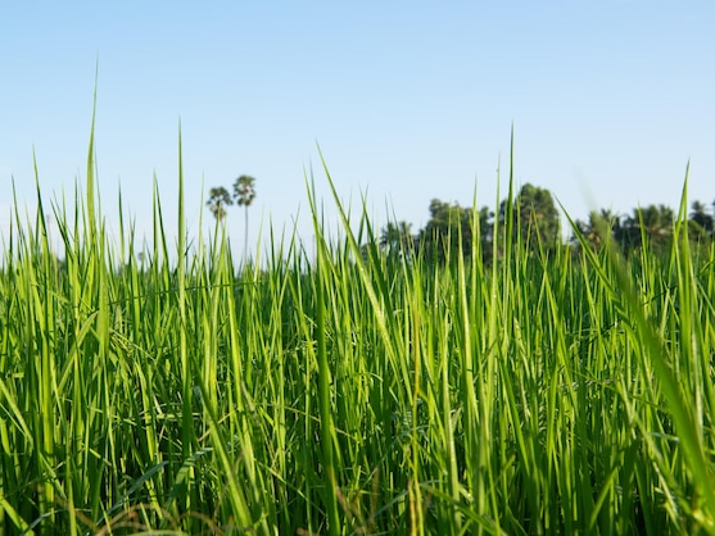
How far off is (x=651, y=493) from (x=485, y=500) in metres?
0.39

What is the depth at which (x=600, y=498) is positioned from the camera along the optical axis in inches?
42.0

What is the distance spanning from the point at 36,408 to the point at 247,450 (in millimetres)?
595

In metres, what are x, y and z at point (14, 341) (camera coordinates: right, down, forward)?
(-0.95, 0.20, 1.99)

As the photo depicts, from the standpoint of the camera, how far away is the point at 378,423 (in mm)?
1691

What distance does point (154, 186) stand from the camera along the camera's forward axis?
1.74 m

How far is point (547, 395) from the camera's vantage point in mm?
1423

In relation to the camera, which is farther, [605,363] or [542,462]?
[605,363]

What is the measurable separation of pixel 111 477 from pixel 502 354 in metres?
1.00

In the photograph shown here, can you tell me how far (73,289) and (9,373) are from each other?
1.31 feet

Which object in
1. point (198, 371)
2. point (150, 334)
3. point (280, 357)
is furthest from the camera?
point (150, 334)

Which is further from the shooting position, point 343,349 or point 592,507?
point 343,349

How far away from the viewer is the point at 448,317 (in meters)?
2.26

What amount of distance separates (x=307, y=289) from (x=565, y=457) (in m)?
2.01

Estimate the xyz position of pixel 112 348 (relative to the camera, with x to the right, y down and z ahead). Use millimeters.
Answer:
(-614, 201, 1798)

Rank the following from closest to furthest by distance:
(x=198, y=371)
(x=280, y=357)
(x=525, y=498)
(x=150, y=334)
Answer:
1. (x=198, y=371)
2. (x=525, y=498)
3. (x=280, y=357)
4. (x=150, y=334)

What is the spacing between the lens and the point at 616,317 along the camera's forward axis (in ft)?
6.40

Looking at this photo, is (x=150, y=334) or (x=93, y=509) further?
(x=150, y=334)

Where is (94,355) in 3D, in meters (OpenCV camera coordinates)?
(-0.62, 0.21, 1.70)

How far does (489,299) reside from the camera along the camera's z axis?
1480 mm

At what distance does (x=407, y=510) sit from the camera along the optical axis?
53.5 inches

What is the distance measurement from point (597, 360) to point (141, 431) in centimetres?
107

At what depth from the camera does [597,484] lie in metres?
1.43
